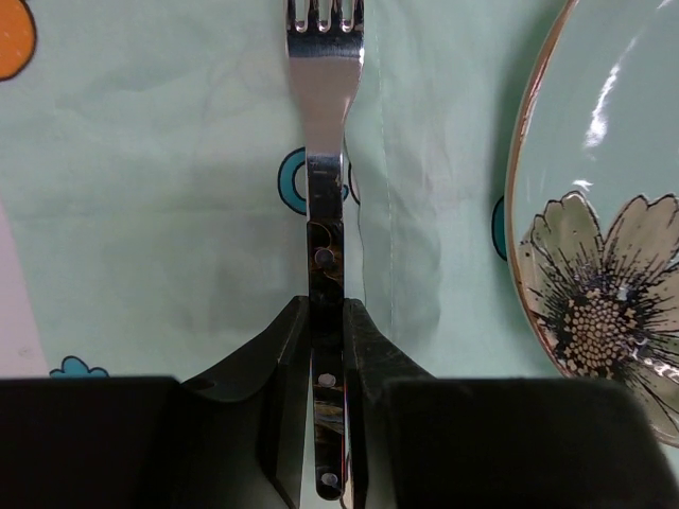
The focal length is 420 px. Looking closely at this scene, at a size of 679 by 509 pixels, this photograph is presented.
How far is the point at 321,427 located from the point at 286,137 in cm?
10.6

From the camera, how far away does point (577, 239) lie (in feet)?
0.472

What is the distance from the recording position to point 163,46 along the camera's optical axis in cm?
13.9

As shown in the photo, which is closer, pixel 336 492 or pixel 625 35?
pixel 625 35

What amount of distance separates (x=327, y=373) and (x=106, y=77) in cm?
12.9

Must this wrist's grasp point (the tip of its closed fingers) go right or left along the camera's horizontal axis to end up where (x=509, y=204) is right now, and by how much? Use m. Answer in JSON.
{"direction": "right", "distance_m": 0.061}

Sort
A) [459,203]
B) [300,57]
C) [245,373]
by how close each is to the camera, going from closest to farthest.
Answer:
[245,373]
[300,57]
[459,203]

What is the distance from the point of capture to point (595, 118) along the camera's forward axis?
13.6 cm

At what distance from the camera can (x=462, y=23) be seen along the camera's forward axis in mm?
132

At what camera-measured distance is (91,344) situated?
171 mm

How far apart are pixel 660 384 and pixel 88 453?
0.608 ft

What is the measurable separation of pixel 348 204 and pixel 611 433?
0.124 metres

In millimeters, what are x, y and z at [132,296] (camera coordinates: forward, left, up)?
(164, 84, -14)

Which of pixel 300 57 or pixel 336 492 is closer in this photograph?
pixel 300 57

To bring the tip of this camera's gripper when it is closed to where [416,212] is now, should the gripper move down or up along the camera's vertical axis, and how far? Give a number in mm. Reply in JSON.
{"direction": "up", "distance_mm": 33}

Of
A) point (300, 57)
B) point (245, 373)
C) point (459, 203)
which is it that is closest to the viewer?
point (245, 373)

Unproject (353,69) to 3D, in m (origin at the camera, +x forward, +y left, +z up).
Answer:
(0.126, -0.003, 0.058)

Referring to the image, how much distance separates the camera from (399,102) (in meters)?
0.139

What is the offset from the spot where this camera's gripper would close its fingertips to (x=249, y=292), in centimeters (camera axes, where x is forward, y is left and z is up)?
(1.1, 3.0, 0.4)

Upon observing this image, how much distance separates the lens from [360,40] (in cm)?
12.3

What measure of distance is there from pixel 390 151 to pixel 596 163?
0.228 ft

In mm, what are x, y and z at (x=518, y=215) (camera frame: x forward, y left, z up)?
(140, -59, 15)

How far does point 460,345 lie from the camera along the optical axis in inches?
6.33

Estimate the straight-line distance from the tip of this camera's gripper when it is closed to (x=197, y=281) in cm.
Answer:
5.2

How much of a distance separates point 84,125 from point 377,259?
4.58 inches

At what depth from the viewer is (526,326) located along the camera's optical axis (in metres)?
0.156
